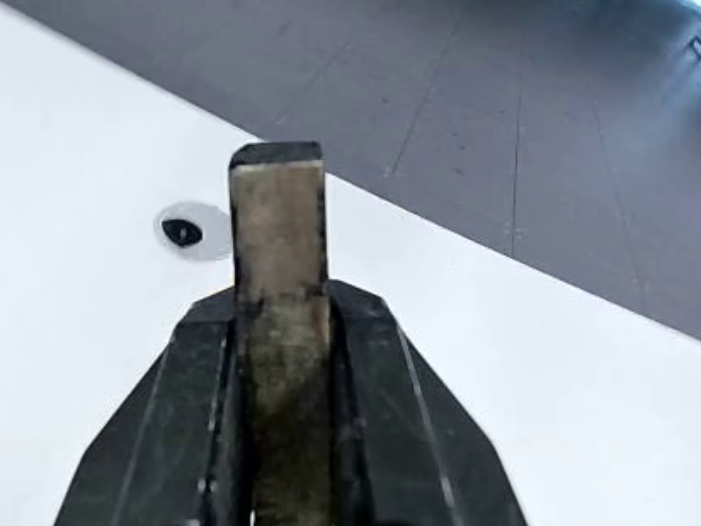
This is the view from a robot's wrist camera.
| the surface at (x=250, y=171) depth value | 6.8 centimeters |
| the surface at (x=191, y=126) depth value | 42.6 centimeters |
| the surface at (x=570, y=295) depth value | 44.4 centimeters |
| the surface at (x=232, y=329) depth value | 7.8 centimeters |
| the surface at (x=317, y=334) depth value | 7.4 centimeters |
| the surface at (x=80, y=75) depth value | 41.9 centimeters |
